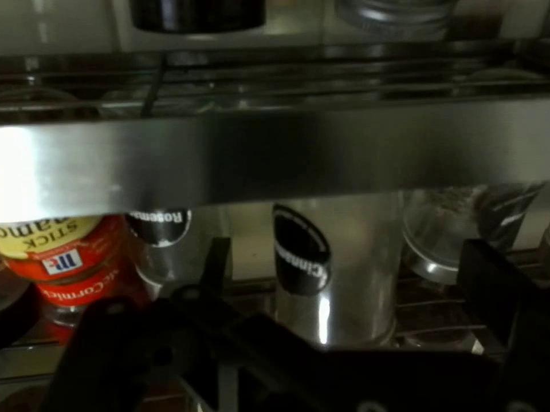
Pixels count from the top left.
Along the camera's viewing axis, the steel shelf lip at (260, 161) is 104 millimetres out.
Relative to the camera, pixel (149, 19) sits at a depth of 121 millimetres.
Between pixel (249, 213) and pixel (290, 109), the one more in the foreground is pixel (290, 109).
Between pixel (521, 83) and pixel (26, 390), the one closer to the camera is pixel (521, 83).
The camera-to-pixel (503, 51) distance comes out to 184 millimetres.
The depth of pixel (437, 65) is 181 millimetres.
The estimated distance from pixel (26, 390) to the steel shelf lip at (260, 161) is 162 millimetres.
